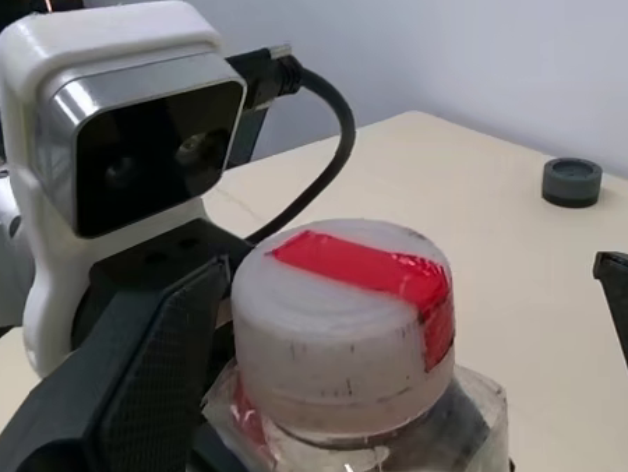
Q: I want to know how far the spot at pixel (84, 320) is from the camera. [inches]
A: 5.7
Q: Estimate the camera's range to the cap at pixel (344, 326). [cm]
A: 8.3
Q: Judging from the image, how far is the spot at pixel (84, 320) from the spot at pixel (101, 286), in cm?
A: 1.2
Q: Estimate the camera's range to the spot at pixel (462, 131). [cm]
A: 77.8
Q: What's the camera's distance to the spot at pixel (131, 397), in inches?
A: 2.6
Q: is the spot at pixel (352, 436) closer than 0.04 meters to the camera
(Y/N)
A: N
